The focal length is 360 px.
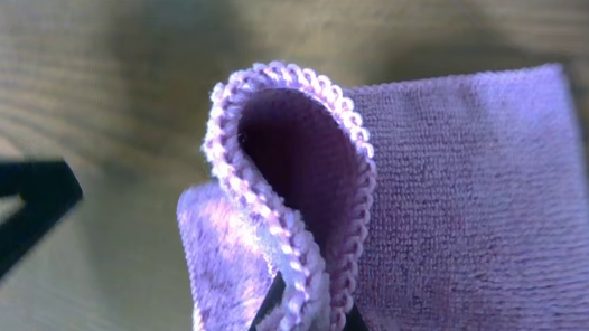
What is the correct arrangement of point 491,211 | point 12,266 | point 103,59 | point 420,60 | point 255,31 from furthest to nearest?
1. point 103,59
2. point 255,31
3. point 420,60
4. point 491,211
5. point 12,266

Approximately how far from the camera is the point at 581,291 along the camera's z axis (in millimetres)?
119

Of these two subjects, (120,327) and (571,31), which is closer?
(571,31)

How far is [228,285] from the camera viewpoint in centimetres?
15.6

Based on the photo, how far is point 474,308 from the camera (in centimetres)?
12.9

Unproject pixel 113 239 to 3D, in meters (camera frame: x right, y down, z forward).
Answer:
(-0.101, 0.042, 0.205)

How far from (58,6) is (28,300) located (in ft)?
0.629

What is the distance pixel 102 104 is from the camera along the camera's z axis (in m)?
0.220

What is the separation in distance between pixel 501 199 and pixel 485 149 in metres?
0.020

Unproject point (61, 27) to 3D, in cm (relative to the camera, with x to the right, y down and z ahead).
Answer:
(-15.6, -9.2, 24.2)

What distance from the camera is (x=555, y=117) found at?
13.0 cm

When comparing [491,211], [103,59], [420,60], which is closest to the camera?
[491,211]

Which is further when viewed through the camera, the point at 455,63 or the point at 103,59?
the point at 103,59

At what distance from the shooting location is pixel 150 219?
0.197 m

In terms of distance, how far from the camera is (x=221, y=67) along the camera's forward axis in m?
0.190

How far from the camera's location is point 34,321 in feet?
0.726

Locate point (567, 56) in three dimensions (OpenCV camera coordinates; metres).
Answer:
(0.103, -0.041, 0.133)

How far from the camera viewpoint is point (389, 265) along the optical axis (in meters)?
0.140

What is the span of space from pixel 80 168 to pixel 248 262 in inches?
5.27

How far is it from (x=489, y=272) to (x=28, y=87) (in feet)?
0.957

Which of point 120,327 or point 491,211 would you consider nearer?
point 491,211

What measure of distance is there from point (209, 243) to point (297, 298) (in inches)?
3.89

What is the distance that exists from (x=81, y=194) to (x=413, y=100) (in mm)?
130
